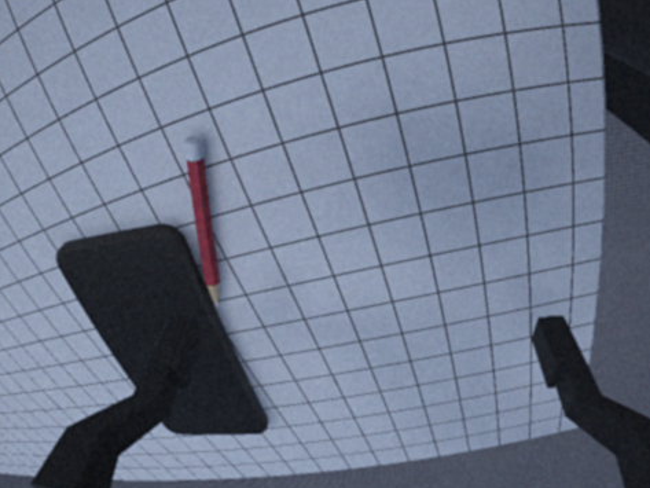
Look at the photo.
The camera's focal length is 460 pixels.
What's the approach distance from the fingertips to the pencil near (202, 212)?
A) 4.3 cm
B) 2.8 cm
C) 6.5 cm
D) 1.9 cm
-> C
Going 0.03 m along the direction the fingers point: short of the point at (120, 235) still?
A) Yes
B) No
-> A
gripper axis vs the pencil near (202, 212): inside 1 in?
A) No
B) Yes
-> A
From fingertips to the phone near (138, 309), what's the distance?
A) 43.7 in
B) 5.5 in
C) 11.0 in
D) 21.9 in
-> B
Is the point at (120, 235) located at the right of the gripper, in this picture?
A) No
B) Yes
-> A
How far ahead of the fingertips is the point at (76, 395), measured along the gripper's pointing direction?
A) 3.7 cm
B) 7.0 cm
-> B
